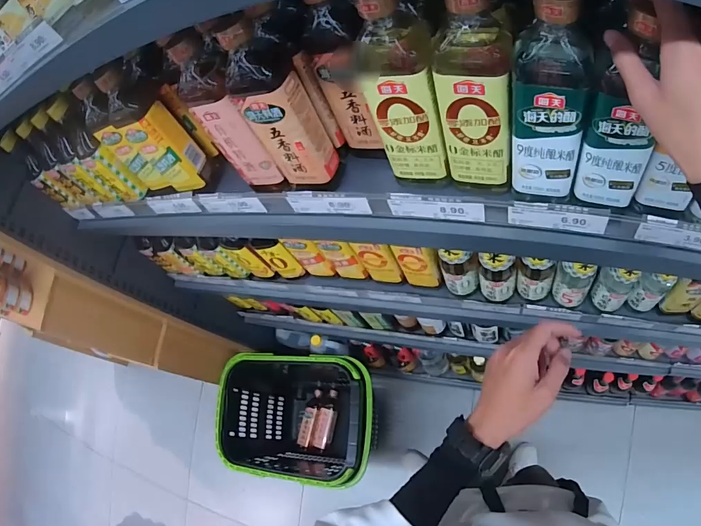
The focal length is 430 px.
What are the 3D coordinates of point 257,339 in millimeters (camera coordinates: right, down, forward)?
(-301, 234, 1328)

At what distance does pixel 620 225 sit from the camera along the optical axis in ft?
1.284

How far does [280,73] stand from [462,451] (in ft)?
1.297

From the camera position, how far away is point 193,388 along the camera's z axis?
1.840m

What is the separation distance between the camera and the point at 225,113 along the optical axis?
40.9 cm

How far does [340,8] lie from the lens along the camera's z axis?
0.333m

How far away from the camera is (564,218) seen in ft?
1.248

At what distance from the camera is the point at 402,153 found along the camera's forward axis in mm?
422

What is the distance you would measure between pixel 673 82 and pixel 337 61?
29.7 centimetres

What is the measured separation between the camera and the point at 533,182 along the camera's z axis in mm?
386

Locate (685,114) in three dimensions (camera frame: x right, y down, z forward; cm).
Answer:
(18.6, -9.8, 18.2)

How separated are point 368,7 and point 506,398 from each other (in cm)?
36.5

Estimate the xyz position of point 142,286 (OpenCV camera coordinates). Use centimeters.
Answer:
(-50.3, 3.9, 93.2)

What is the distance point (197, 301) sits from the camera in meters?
1.061

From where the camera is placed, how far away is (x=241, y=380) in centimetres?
135.9
